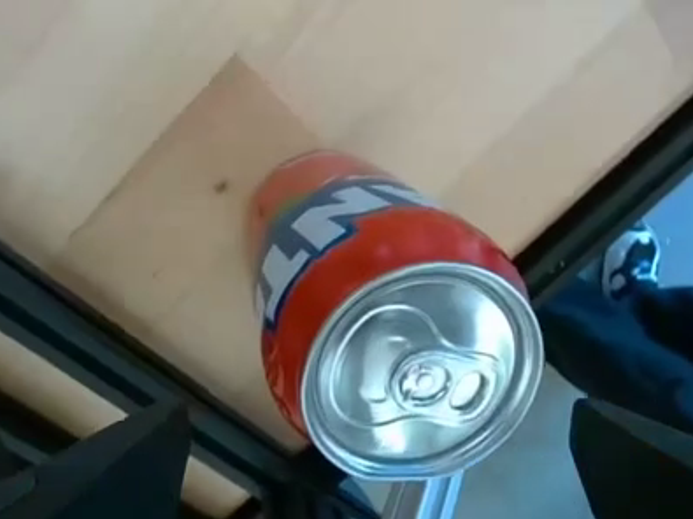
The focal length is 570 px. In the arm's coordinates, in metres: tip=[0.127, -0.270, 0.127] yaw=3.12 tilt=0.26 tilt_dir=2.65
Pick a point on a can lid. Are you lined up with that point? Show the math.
Can lid: pixel (423, 365)
Going straight down, the gripper lands at: (358, 381)
Gap right in the image ≈ 0.014 m
Gap up in the image ≈ 0.003 m
Image right, in the arm's axes = (cos(yaw), sin(yaw)) = (cos(3.12), sin(3.12)) = (-1.000, 0.022)
Image up, in the arm's axes = (-sin(yaw), cos(yaw)) = (-0.022, -1.000)
Move = gap right · image right + gap up · image up = 0.014 · (-1.000, 0.022) + 0.003 · (-0.022, -1.000) = (-0.014, -0.003) m
New position = tip + move = (0.127, -0.270) + (-0.014, -0.003) = (0.113, -0.273) m
Distance to move = √((-0.014)² + (-0.003)²) = 0.014 m
Lined up (within 0.02 m)? 0.014 < 0.02, so yes
